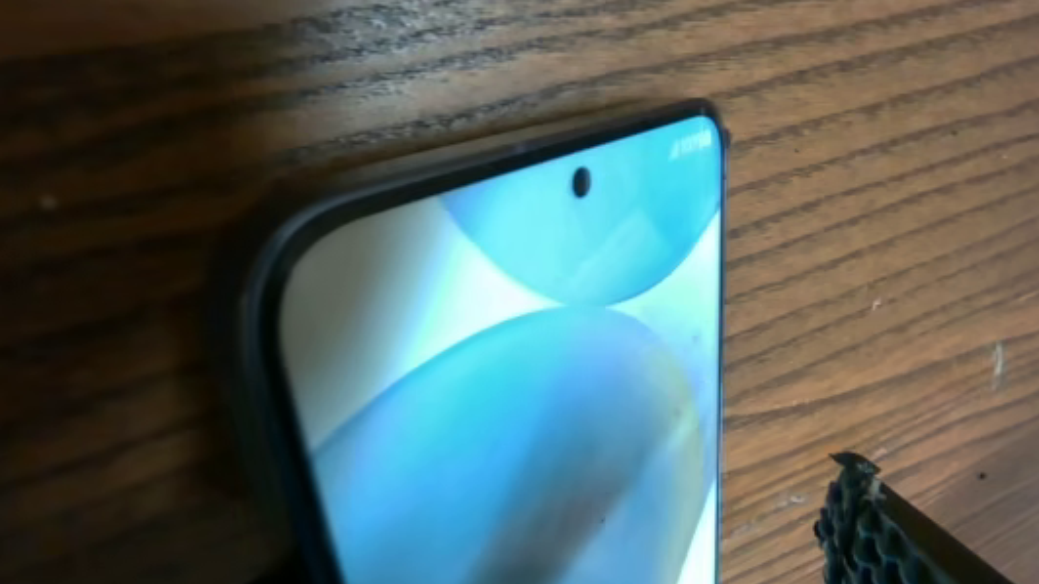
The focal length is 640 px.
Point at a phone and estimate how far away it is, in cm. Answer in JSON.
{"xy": [469, 321], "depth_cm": 8.0}
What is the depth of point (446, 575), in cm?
8.4
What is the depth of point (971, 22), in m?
0.131
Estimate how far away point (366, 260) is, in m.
0.071
